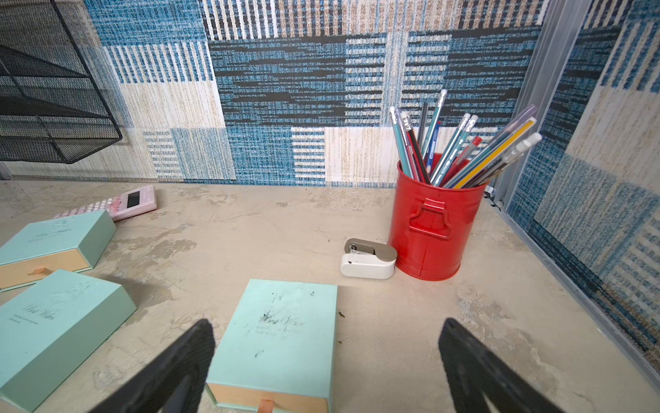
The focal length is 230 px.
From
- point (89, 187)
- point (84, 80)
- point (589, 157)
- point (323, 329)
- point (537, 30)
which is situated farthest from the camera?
point (89, 187)

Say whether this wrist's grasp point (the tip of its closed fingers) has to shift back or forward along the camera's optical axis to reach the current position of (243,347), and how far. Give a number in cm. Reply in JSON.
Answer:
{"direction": "forward", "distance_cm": 8.9}

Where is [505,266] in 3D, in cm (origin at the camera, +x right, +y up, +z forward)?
(23.0, -7.3, 29.6)

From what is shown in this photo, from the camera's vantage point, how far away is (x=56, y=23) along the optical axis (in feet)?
1.407

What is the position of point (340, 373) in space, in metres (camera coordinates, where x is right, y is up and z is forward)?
(0.013, -0.137, 0.200)

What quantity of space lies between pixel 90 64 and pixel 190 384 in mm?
661

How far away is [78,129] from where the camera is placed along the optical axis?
0.514 m

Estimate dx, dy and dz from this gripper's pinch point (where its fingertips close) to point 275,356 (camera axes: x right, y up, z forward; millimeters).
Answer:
(-39, -58, 83)

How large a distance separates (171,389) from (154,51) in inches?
22.40

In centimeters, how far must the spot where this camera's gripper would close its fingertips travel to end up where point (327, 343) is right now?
10.5

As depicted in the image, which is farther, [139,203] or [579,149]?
[139,203]

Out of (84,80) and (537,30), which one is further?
(84,80)

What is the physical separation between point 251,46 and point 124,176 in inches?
17.53

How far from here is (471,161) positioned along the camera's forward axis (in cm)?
25.5

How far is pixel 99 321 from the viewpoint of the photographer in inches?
8.70

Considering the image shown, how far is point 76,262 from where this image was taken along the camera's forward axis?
297mm

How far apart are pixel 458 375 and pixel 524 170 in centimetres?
48.0

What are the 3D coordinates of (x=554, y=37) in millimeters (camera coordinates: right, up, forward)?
(344, 234, 347)

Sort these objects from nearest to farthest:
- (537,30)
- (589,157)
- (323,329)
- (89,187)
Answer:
(323,329) → (589,157) → (537,30) → (89,187)

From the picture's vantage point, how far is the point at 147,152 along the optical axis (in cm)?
54.1

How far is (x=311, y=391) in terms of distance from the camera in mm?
159

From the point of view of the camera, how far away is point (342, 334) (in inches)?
9.03

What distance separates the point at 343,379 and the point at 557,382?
178mm

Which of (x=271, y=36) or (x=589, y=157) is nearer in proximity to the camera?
(x=589, y=157)

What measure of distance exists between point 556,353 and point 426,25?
43.5 centimetres

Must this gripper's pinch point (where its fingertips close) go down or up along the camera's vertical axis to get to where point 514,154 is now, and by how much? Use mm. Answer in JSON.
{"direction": "up", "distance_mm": 89}

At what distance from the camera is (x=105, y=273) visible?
30.1 centimetres
